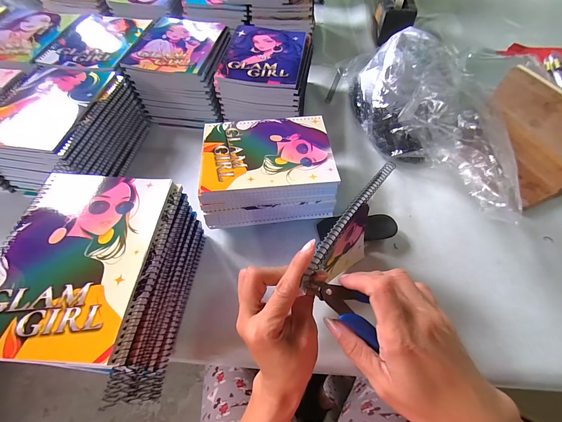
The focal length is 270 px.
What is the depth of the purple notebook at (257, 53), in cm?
54.0
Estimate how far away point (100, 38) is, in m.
0.555
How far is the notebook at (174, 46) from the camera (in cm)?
56.2
